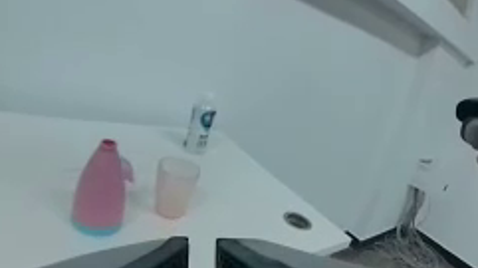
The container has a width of 7.7 centimeters.
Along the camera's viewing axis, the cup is 50.9 centimeters out.
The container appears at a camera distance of 42.8 centimeters.
